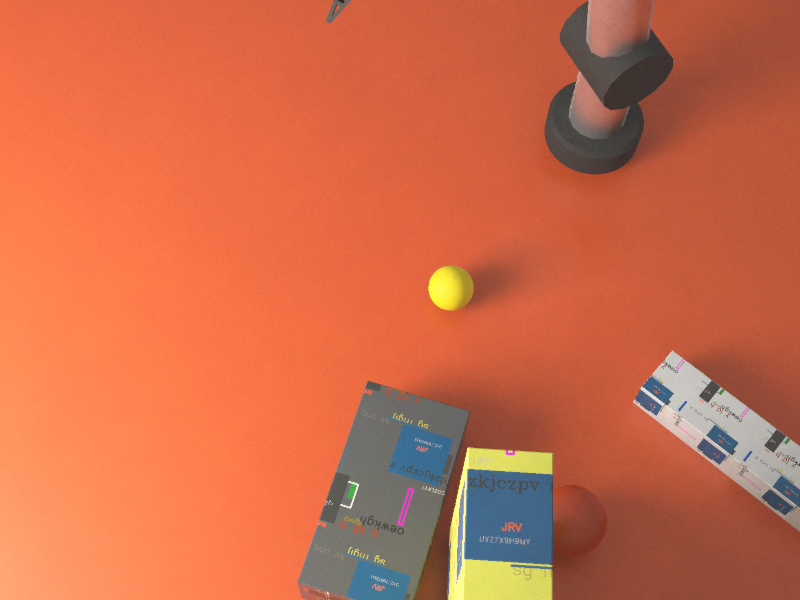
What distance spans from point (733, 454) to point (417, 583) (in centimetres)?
28.3

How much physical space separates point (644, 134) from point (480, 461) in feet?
1.609

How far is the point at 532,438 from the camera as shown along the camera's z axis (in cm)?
100.0

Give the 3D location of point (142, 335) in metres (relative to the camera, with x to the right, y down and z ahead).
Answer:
(-0.227, 0.031, 1.035)

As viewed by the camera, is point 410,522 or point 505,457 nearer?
point 505,457

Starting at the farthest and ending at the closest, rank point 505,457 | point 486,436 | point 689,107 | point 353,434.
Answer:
point 689,107 > point 486,436 > point 353,434 > point 505,457

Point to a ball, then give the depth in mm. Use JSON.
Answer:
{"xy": [451, 288], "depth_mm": 1018}

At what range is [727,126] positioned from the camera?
1.142m

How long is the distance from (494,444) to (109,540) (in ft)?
1.073

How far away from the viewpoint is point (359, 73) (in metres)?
1.161

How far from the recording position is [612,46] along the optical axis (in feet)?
3.165

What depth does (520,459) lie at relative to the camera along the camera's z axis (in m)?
0.768

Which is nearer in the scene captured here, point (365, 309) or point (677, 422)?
point (677, 422)

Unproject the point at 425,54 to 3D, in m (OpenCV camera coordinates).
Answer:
(0.025, -0.245, 1.173)

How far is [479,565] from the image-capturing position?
2.418ft

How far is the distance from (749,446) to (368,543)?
12.73 inches

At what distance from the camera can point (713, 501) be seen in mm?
979

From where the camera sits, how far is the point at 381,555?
2.932 ft
